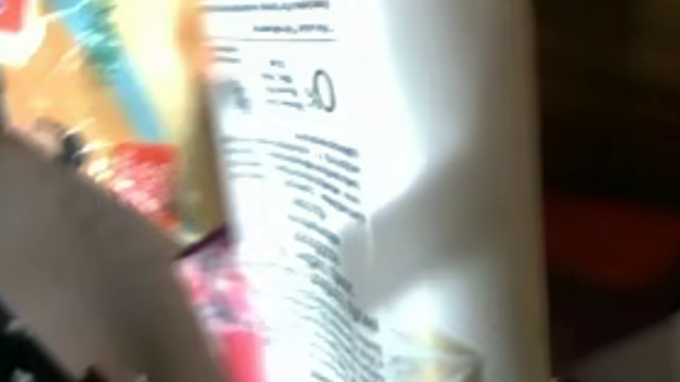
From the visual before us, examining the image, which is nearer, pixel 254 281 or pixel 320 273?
pixel 320 273

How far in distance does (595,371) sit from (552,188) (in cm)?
4.9

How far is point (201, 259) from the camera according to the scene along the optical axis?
0.626 feet

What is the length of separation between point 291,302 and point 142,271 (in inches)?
10.83

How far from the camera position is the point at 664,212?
0.151 metres

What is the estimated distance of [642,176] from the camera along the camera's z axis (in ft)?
0.496

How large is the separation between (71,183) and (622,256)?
0.349m

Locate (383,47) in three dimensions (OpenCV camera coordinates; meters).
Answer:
(0.006, -0.020, 0.106)

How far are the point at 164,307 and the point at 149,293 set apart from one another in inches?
0.52

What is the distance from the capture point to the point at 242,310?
0.567ft

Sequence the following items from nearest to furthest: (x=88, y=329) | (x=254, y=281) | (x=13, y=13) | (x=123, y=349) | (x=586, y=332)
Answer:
(x=586, y=332), (x=254, y=281), (x=13, y=13), (x=123, y=349), (x=88, y=329)

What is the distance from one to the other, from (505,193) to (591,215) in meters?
0.054

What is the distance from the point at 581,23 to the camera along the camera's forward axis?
0.474 feet

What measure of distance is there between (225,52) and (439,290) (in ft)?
0.188

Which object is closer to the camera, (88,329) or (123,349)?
(123,349)

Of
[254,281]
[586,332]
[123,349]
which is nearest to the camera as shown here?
[586,332]

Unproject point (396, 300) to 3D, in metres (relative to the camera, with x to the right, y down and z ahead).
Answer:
(0.009, 0.016, 0.121)

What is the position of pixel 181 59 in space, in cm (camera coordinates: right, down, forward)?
(-4.1, -3.4, 20.3)

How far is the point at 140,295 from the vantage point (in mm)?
431

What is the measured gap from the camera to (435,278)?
11.5 cm

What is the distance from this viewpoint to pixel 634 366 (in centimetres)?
13.5

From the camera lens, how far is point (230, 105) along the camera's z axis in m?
0.144
